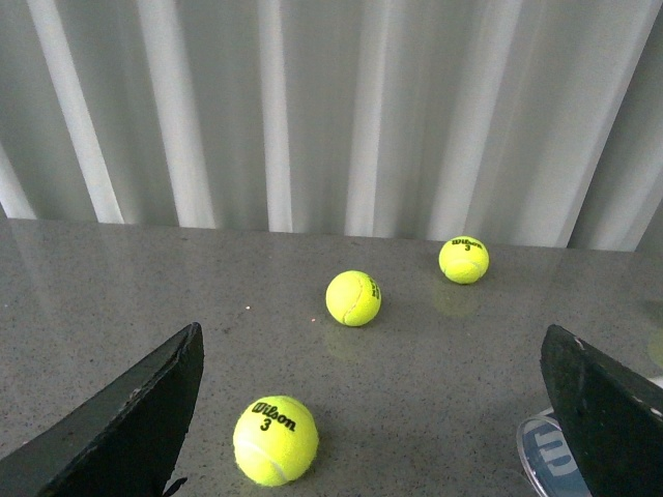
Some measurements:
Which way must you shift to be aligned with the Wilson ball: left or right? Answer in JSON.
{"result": "left"}
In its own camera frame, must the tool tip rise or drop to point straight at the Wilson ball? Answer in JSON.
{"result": "down"}
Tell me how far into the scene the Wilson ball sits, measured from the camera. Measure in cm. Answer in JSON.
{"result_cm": 31}
